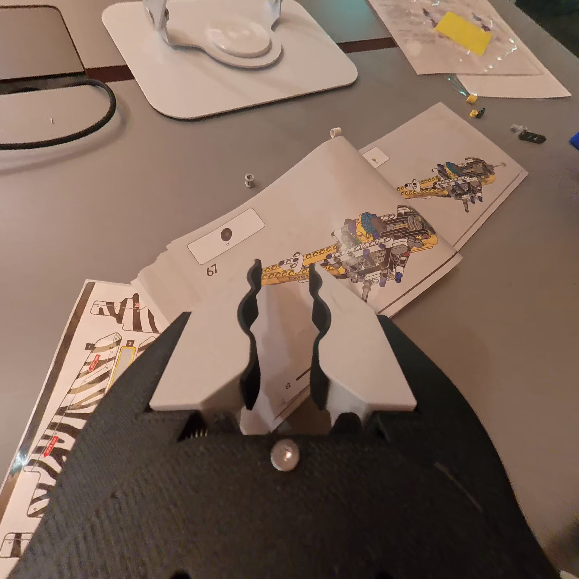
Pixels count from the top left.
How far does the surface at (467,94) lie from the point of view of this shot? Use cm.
30.1 centimeters, roughly.

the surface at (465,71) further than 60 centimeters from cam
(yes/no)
no

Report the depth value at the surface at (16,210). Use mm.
The camera is 158 millimeters from the surface at (16,210).

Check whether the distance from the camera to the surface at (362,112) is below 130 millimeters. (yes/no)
no

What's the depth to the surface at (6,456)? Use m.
I'd say 0.116 meters.

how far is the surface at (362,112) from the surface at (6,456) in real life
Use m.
Around 0.368 meters.

